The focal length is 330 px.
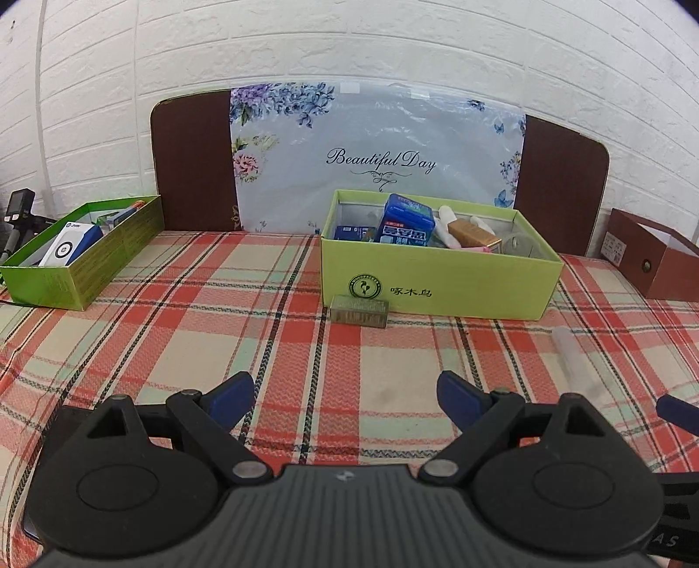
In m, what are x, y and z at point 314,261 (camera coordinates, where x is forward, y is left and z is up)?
(0.451, 0.042, 0.047)

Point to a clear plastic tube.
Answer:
(572, 362)

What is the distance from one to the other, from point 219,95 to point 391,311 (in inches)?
16.85

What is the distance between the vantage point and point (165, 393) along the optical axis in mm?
253

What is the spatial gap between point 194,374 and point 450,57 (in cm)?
55.4

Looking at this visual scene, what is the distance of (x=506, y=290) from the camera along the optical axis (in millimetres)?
330

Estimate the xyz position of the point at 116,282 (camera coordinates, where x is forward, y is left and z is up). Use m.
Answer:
(0.392, 0.334, 0.020)

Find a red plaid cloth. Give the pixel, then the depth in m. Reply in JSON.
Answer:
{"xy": [219, 332], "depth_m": 0.326}

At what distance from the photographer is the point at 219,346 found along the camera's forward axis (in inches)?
12.17

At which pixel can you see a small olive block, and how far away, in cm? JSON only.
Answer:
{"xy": [359, 310], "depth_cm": 33.4}

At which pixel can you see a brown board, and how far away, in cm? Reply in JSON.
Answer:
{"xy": [195, 164], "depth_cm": 48.3}

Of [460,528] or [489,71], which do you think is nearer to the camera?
[460,528]

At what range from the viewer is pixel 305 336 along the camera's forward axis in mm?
331

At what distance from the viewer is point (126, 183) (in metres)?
0.52

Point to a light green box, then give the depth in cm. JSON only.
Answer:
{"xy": [437, 284], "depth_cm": 33.4}

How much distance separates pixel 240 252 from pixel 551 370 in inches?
17.48

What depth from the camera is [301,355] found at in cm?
30.8

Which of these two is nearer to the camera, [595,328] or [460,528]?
[460,528]

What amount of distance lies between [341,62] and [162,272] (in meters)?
0.42

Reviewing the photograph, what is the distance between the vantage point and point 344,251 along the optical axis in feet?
1.05

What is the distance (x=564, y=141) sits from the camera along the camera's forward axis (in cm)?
42.2

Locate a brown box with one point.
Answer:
(651,258)

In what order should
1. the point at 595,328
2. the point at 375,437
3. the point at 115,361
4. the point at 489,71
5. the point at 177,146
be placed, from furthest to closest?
the point at 177,146 → the point at 489,71 → the point at 595,328 → the point at 115,361 → the point at 375,437
